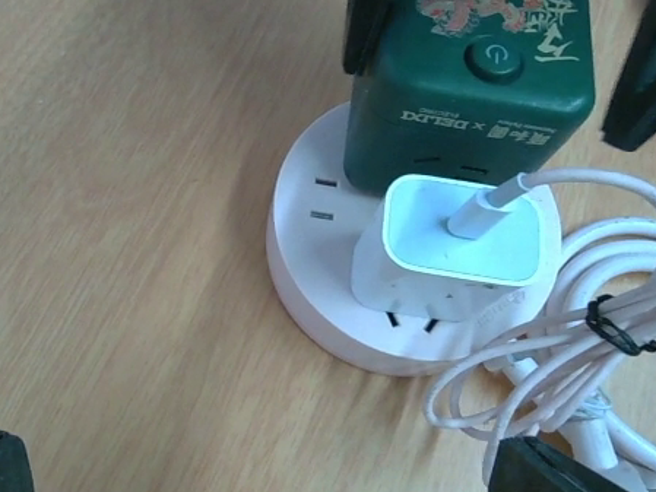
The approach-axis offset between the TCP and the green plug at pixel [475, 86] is 3.2 inches.
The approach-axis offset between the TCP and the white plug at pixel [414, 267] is 2.4 inches.
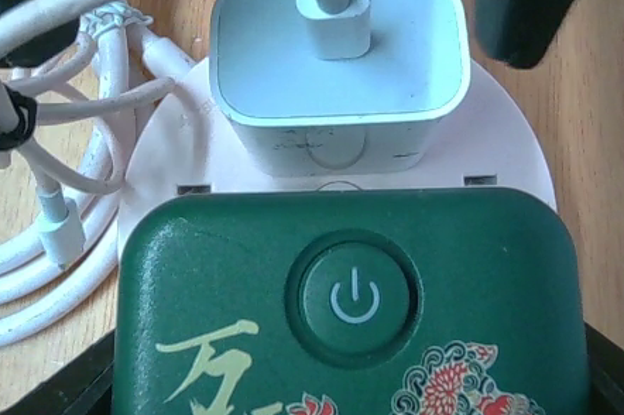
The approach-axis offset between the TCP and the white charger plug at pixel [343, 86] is 0.5 inches.
